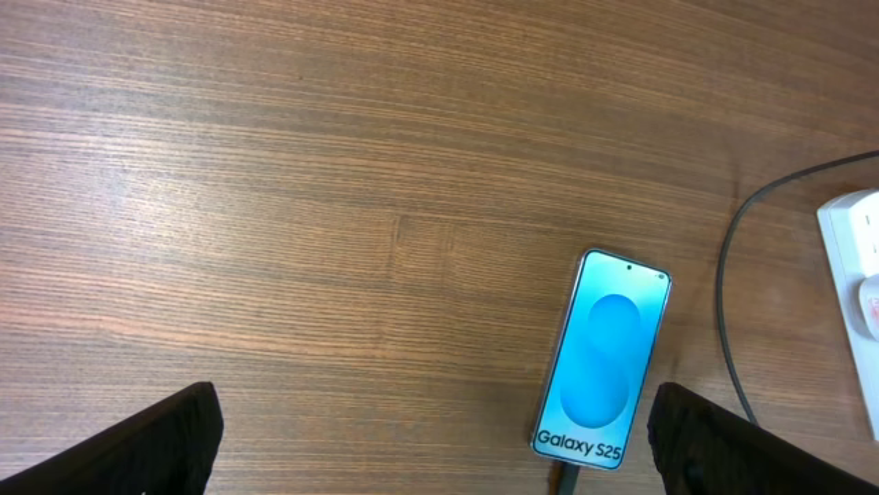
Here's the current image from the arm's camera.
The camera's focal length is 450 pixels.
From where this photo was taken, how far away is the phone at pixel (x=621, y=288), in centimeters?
31.2 cm.
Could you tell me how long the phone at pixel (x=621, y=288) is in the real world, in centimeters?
14.5 cm.
